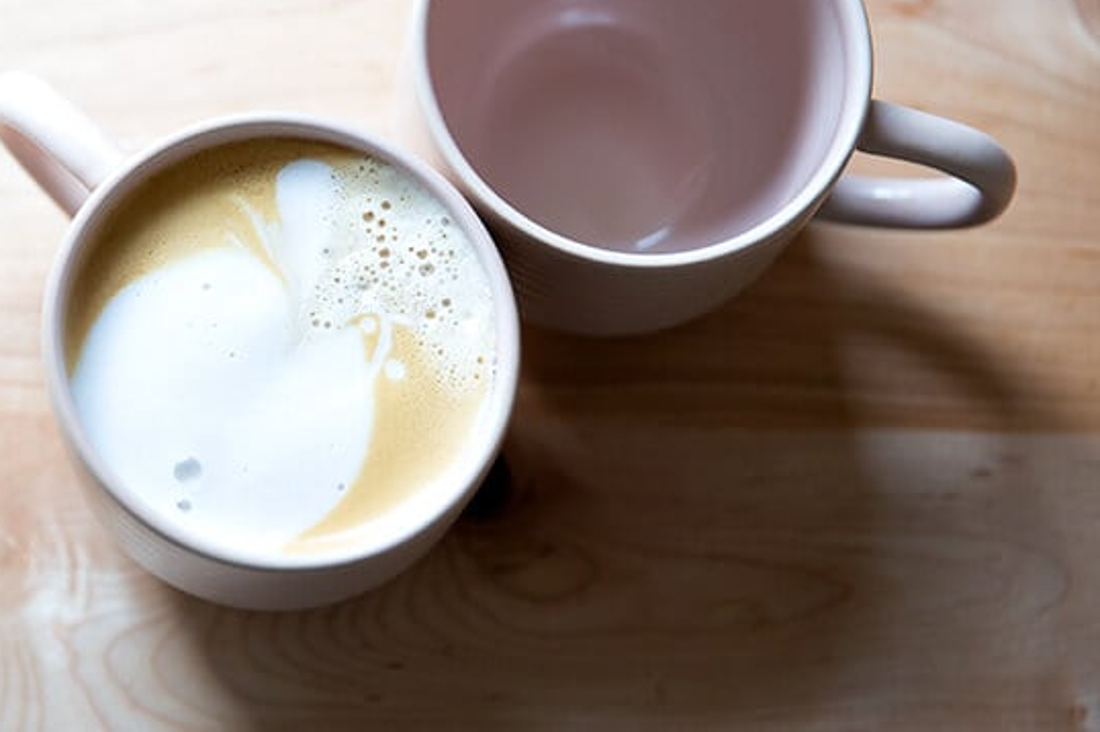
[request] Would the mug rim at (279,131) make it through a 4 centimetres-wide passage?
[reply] No
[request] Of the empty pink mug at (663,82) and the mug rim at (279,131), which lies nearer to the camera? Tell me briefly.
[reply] The mug rim is in front.
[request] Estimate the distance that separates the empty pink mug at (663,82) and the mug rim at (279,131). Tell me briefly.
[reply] 10.4 centimetres
